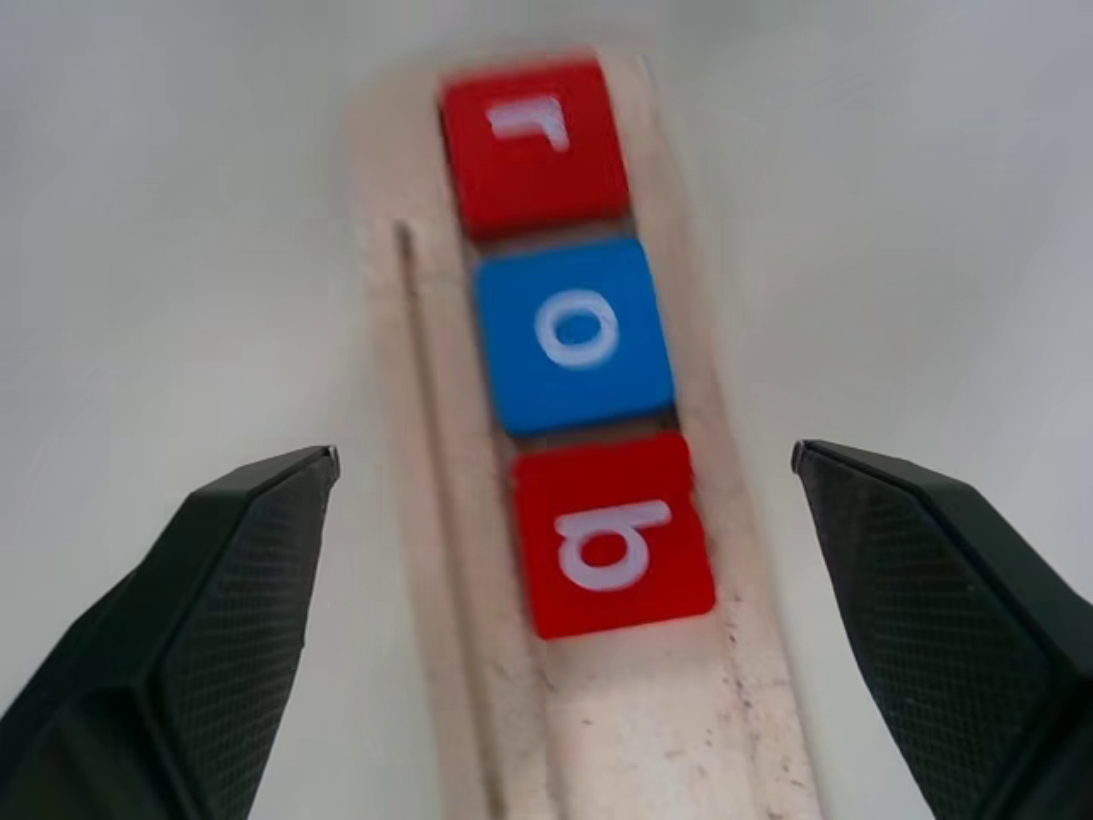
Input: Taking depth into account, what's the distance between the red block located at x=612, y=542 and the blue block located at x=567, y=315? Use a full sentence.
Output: The red block located at x=612, y=542 and the blue block located at x=567, y=315 are 1.5 inches apart.
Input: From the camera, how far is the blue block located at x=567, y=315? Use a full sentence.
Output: Seen from the camera, the blue block located at x=567, y=315 lies at a depth of 4.4 inches.
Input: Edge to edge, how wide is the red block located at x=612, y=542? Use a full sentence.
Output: The red block located at x=612, y=542 has a width of 1.1 inches.
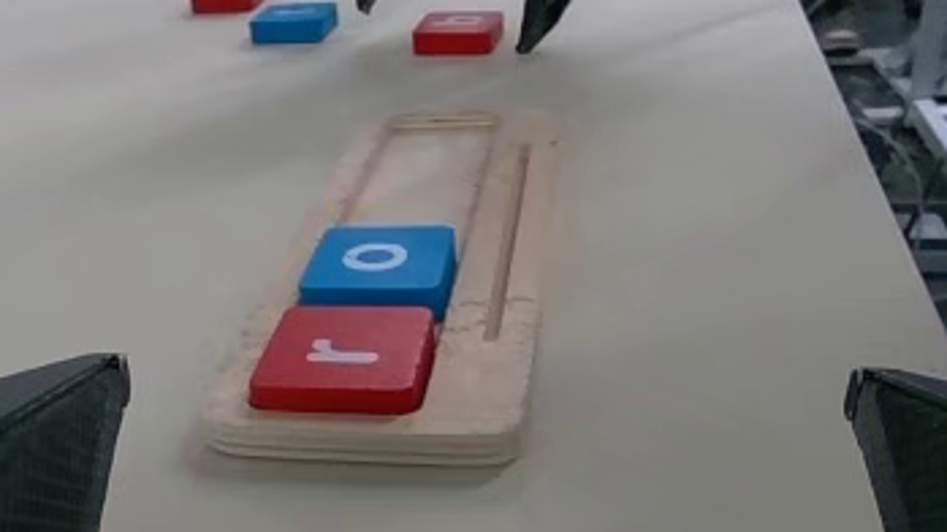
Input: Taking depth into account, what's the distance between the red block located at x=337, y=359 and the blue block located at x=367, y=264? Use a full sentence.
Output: The red block located at x=337, y=359 and the blue block located at x=367, y=264 are 1.4 inches apart.
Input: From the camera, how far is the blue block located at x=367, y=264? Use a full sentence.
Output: Seen from the camera, the blue block located at x=367, y=264 lies at a depth of 9.0 inches.
